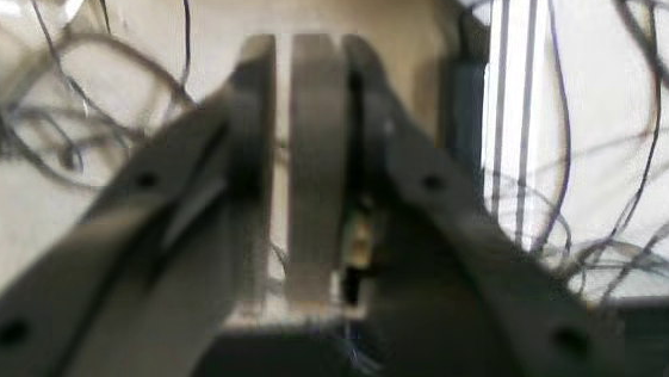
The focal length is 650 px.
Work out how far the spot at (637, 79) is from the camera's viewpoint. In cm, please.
72.7 centimeters
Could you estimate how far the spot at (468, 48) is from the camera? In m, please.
0.667 meters
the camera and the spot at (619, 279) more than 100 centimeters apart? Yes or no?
no
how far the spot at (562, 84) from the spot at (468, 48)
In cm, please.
13.1 centimeters
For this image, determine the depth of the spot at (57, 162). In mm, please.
709 millimeters
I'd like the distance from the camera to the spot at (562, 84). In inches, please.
28.6 inches
